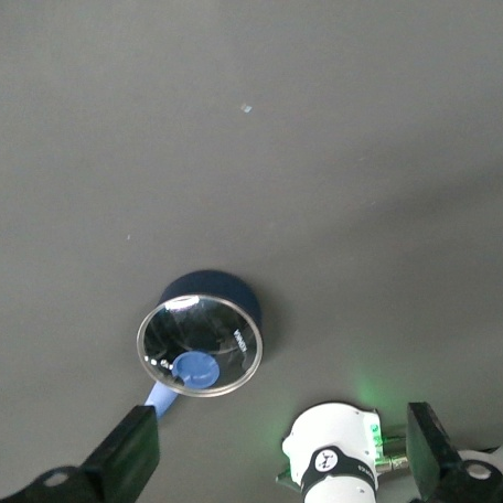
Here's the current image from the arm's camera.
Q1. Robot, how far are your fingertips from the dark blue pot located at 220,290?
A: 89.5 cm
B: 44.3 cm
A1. B: 44.3 cm

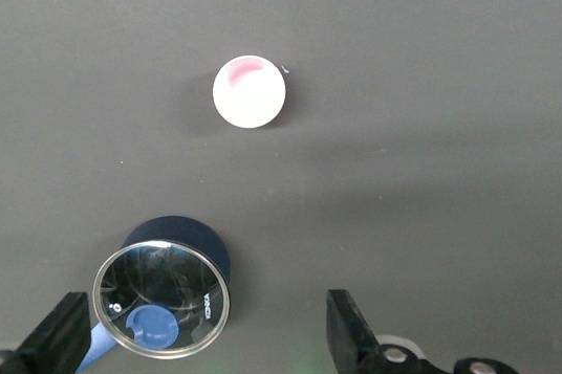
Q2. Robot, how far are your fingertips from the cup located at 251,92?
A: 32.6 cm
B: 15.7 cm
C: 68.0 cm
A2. A: 32.6 cm

